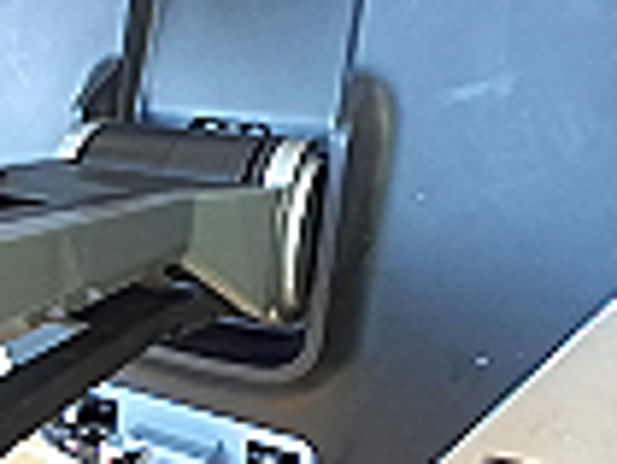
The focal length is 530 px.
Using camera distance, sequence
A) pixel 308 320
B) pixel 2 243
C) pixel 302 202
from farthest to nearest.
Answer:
pixel 308 320 > pixel 302 202 > pixel 2 243

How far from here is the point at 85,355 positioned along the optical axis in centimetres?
18.2

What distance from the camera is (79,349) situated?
0.602 ft

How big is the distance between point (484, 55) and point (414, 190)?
0.096m

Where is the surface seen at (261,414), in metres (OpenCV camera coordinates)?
(-0.035, 0.133, 0.384)

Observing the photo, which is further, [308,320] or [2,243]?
[308,320]

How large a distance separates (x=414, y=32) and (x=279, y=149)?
0.439ft

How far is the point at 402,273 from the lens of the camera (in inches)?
14.20

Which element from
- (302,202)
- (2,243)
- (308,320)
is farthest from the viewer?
(308,320)

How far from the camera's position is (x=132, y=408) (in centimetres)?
41.5

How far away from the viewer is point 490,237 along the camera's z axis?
35.3 centimetres

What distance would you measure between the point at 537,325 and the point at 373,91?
0.183m

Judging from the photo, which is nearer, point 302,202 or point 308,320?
point 302,202

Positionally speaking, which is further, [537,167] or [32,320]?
[537,167]

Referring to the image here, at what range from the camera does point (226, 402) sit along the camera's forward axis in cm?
39.0

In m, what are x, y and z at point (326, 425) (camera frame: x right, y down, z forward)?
(0.011, 0.136, 0.376)

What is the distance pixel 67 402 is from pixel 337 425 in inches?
9.48

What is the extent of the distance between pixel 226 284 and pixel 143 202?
0.273 ft

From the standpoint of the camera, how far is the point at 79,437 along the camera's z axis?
43.0cm

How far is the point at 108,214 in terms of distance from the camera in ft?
0.537

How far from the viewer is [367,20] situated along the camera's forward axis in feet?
1.228

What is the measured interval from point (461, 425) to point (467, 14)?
268 millimetres

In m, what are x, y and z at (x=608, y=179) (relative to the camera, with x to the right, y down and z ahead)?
(0.176, -0.032, 0.341)
